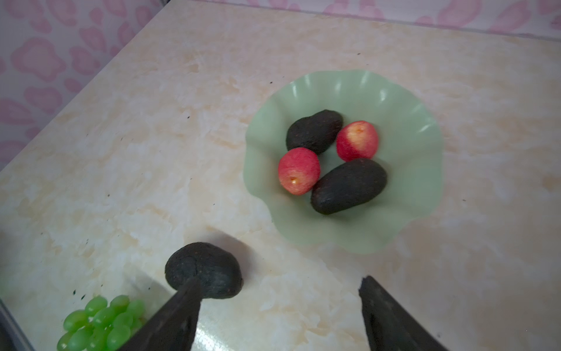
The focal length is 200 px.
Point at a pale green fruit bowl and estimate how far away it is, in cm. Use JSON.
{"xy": [357, 93], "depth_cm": 27.2}
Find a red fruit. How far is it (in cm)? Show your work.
Location: (299, 163)
Edges: (285, 188), (313, 151)
Apparent size = √((313 − 285)² + (188 − 151)²) = 46 px
Physical size ≈ 5.4 cm
Distance from the camera = focal length × physical size / apparent size = 200 × 5.4 / 46 = 23.5 cm
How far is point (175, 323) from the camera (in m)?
0.072
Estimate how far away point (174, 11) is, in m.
0.559
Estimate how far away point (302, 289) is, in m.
0.232
